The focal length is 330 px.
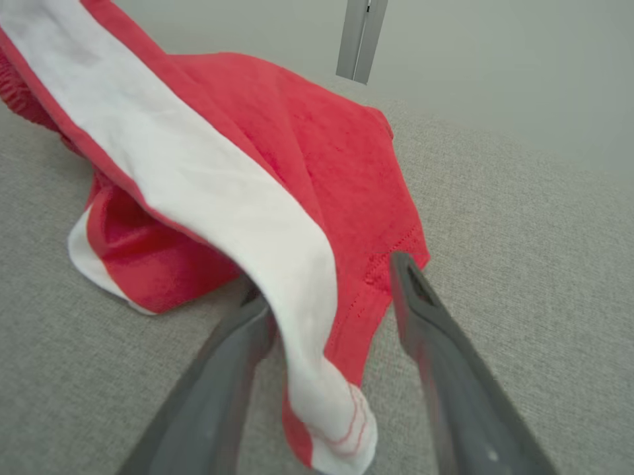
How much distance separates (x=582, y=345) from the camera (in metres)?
0.163

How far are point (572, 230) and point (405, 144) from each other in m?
0.140

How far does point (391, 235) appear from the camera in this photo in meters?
0.159

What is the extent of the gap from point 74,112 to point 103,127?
17mm

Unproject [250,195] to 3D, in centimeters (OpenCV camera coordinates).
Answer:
(-2.3, -1.4, 11.3)

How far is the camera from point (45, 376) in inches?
5.03

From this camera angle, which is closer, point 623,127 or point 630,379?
point 630,379

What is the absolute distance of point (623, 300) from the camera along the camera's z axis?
188 millimetres

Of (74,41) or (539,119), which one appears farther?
(539,119)

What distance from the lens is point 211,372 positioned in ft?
0.221

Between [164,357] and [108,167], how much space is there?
0.080m

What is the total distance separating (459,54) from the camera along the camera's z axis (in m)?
0.581

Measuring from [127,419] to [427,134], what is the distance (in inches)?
11.53

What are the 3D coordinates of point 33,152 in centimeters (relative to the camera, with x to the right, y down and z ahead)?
(-17.9, -5.4, 20.3)

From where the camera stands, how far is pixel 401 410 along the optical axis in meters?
0.133

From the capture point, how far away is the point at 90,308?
146 millimetres

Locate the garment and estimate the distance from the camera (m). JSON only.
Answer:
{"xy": [271, 132], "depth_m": 0.141}

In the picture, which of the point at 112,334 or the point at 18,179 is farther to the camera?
the point at 18,179
